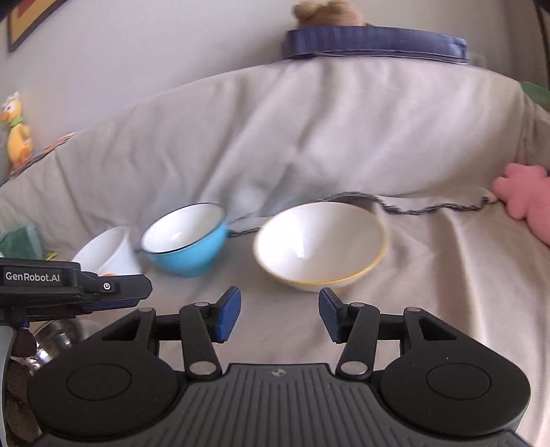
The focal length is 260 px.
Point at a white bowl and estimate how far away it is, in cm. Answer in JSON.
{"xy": [318, 246], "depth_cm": 34.6}
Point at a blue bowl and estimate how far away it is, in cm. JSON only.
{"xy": [182, 253], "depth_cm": 32.3}
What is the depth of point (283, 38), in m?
0.509
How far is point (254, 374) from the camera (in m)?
0.054
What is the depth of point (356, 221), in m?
0.317
